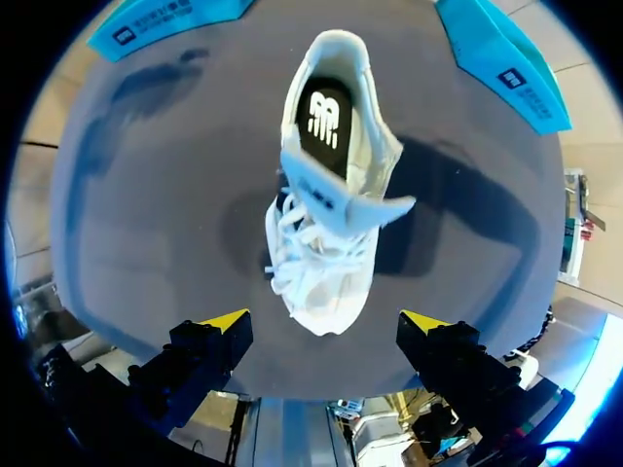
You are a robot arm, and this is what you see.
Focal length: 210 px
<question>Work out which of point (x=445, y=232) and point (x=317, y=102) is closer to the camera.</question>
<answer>Point (x=317, y=102).</answer>
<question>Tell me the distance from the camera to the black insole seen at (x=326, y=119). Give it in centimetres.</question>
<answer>17.7 cm.</answer>
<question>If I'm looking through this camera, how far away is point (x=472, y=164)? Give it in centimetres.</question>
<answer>24.9 cm.</answer>
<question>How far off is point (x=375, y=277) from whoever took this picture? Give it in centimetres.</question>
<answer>25.0 cm.</answer>
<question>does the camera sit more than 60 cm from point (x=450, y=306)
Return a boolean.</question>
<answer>False</answer>
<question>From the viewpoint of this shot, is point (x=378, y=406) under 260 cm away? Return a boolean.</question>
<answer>True</answer>
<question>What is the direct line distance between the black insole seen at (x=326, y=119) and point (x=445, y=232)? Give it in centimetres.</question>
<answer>21.6 cm.</answer>
